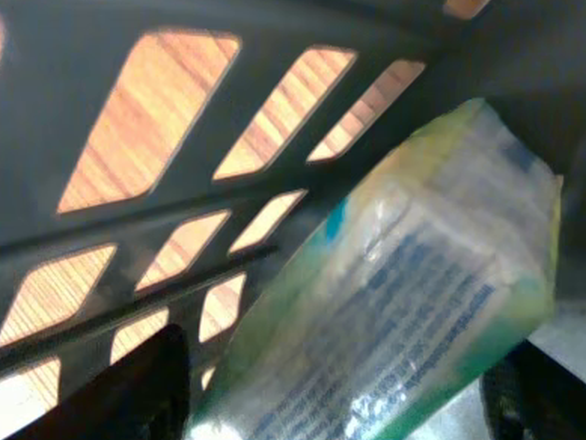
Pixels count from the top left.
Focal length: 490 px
Left of the end effector or right of it, where's the pale green soft plastic pouch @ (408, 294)?
Answer:
right
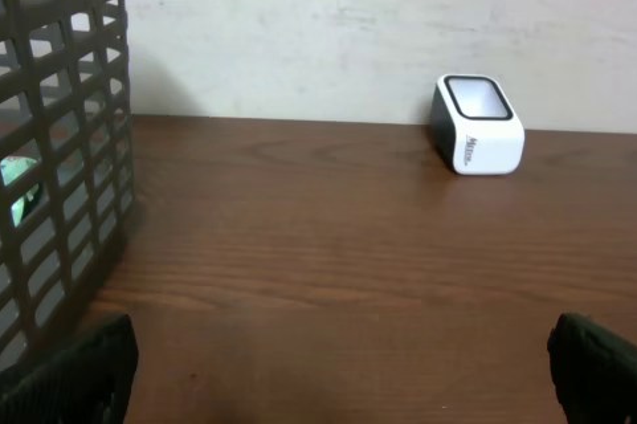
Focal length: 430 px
Left of the end effector or right of it, where's the basket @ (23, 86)?
Answer:
left
